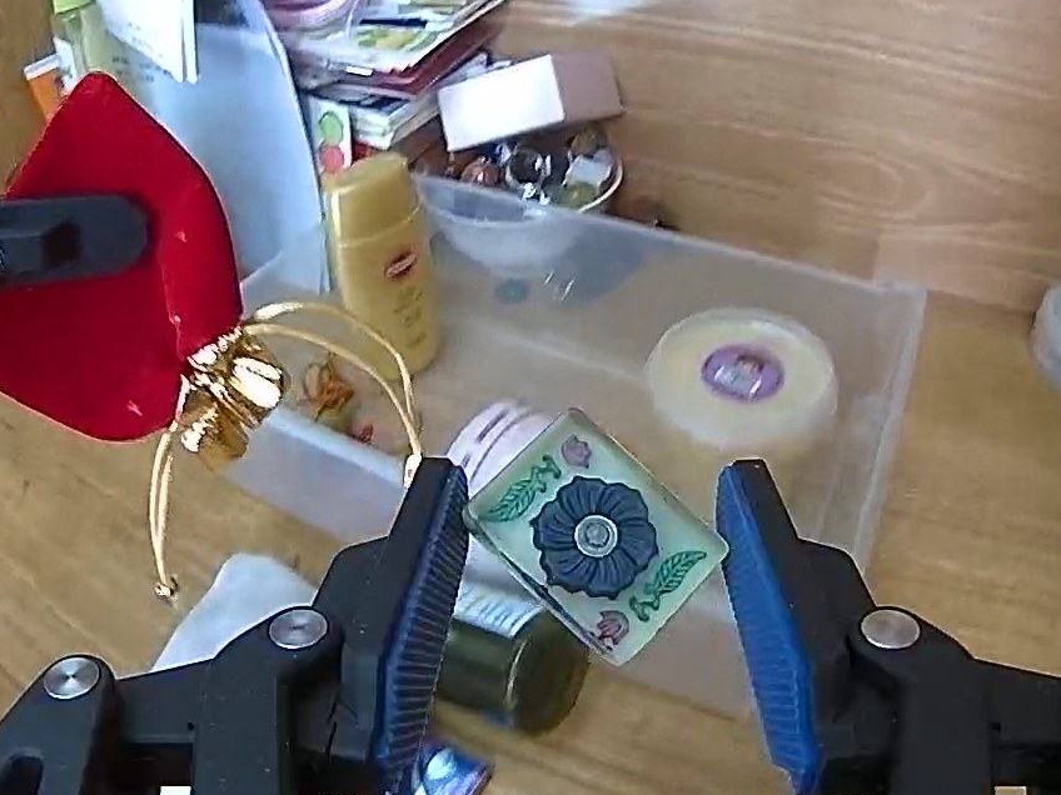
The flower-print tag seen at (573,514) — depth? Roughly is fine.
The camera is 11 centimetres from the flower-print tag seen at (573,514).

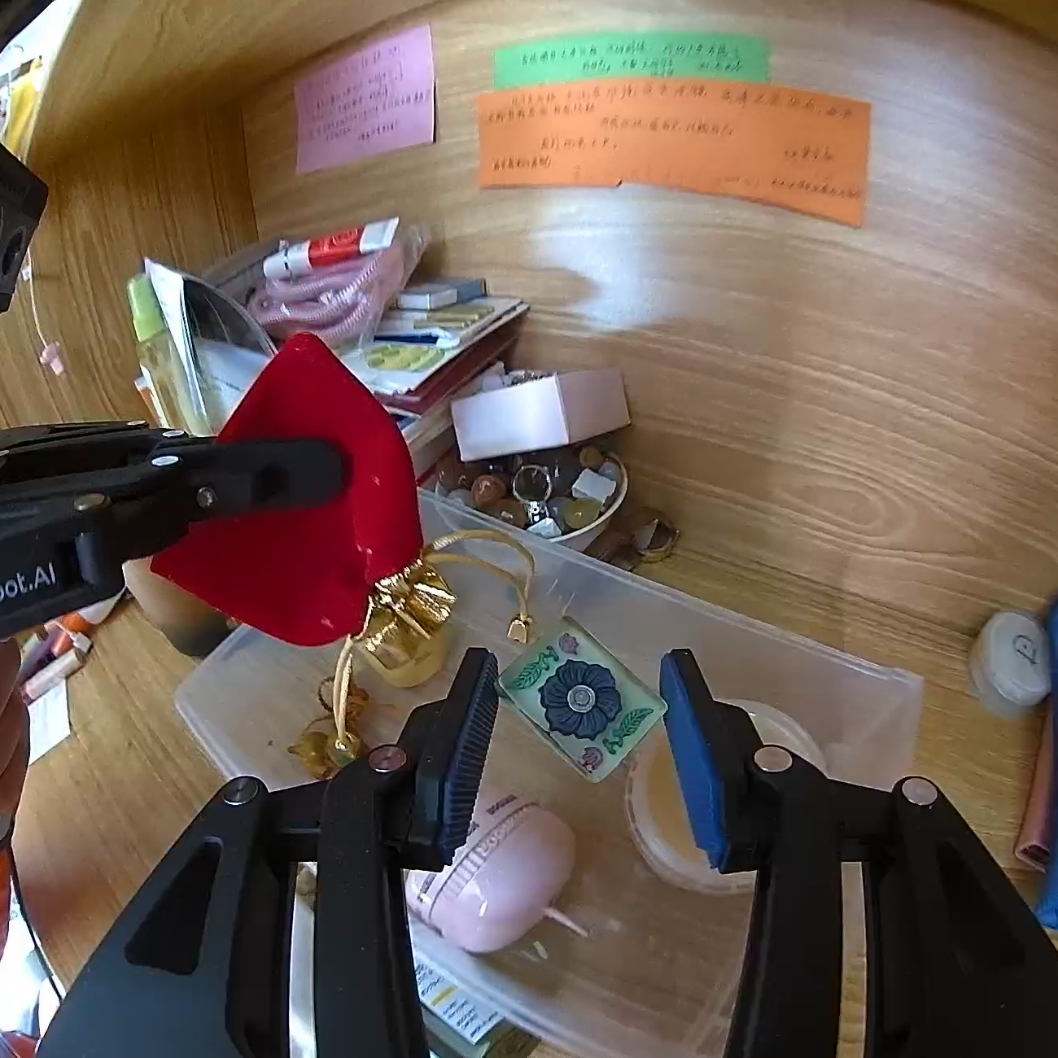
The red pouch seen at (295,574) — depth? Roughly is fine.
The camera is 13 centimetres from the red pouch seen at (295,574).

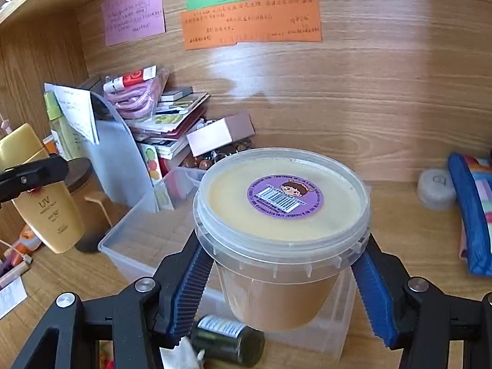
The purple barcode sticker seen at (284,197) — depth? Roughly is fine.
The camera is 10 centimetres from the purple barcode sticker seen at (284,197).

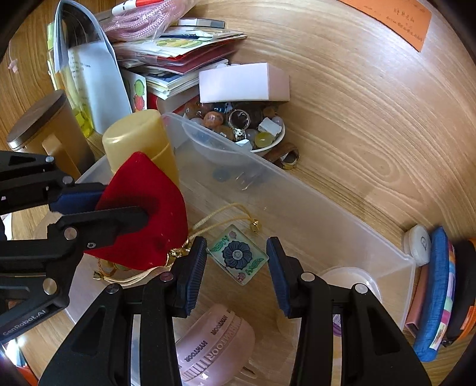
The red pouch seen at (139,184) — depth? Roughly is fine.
The camera is 9 centimetres from the red pouch seen at (139,184).

